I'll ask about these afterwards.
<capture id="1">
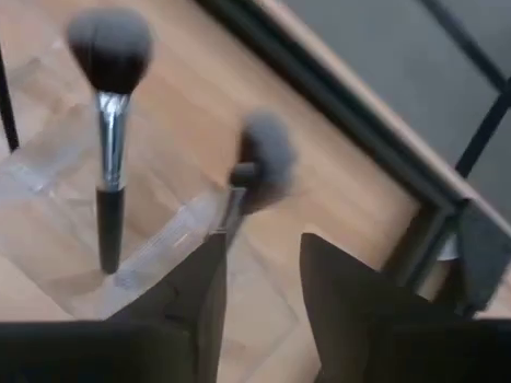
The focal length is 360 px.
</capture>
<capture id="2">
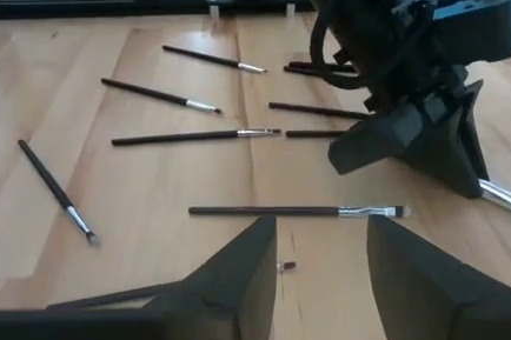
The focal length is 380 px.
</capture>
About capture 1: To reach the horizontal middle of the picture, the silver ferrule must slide right.
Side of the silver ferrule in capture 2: right.
